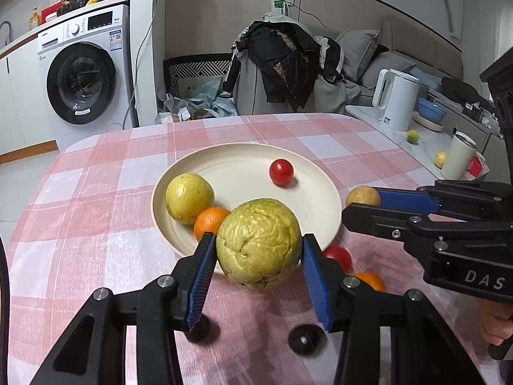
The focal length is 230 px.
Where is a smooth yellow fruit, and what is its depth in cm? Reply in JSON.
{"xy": [189, 198], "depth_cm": 23.1}
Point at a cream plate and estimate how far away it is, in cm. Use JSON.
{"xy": [243, 170], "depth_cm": 34.7}
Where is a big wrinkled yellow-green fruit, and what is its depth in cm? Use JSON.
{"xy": [258, 240], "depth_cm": 10.8}
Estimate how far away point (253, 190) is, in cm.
31.5
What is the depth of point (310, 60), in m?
1.317
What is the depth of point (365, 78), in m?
1.589
